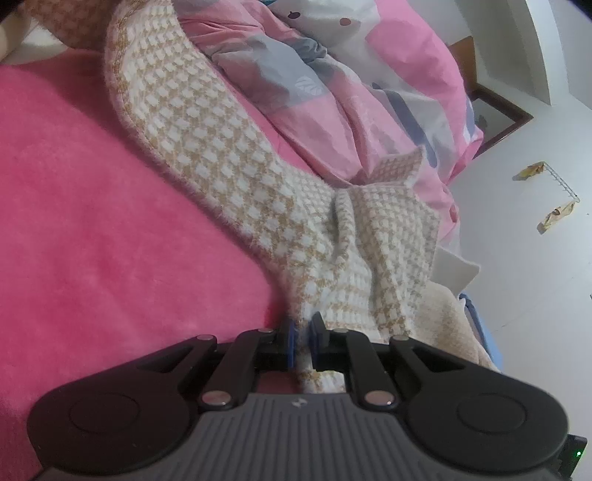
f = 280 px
(1) Estimate depth: the checked cardigan at [229, 155].
Solution: 14.6 centimetres
(2) Which is nearer to the camera, would you say: the pink bed at [93, 222] or the spot at [256, 418]?
Solution: The spot at [256, 418]
(3) Compared with the spot at [189, 347], is the spot at [231, 314] farther from the camera? Reply YES or NO.
Solution: YES
(4) In this picture, how far from the camera is the spot at [154, 253]?
Solution: 10.1 centimetres
(5) Order the spot at [131, 203] and the spot at [354, 146] by distance to the camera: which is closest?
Solution: The spot at [131, 203]
(6) please estimate depth for the spot at [453, 272]
Solution: 47.1 centimetres
(7) How far is the spot at [231, 314] located from the spot at [354, 146]?
Solution: 40.2 centimetres
